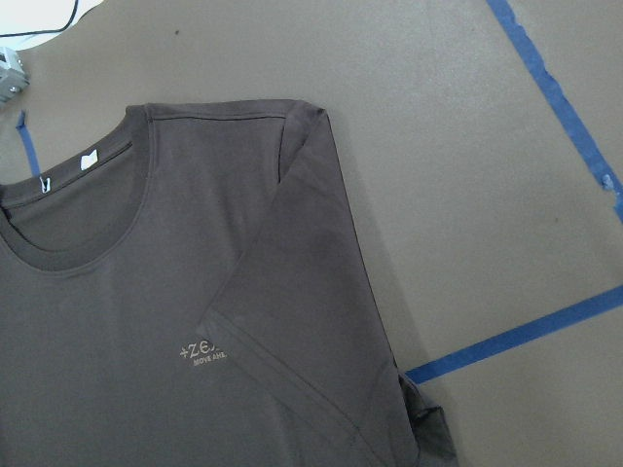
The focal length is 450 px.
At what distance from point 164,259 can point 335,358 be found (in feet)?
0.524

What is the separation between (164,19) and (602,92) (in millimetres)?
339

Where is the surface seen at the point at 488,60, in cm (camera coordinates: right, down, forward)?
(11.3, -11.1, 29.0)

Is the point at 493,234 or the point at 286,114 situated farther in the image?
the point at 286,114

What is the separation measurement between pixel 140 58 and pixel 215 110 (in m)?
0.096

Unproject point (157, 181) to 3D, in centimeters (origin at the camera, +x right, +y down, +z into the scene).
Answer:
(-12.8, -4.2, 37.1)

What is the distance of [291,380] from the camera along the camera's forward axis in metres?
0.310

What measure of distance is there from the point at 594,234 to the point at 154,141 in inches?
12.86

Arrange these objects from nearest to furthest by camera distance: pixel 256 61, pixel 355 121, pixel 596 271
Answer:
1. pixel 596 271
2. pixel 355 121
3. pixel 256 61

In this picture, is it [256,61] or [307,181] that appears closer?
[307,181]

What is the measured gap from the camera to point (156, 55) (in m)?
0.386

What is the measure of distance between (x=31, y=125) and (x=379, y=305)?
37.1 cm

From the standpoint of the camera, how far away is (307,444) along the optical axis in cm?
30.3

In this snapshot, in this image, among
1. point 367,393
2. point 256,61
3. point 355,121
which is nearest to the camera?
point 367,393

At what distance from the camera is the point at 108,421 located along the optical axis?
36.2 centimetres

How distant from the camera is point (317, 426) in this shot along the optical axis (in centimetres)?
30.0

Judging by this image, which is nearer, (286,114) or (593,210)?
(593,210)

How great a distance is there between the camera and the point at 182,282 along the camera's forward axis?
35.2 cm

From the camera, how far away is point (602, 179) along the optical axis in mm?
261

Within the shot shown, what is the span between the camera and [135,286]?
367 millimetres

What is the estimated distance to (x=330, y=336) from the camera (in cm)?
30.4

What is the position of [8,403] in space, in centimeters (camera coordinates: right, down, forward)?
(-27.4, 15.4, 40.2)

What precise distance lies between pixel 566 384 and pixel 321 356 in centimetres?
14.7
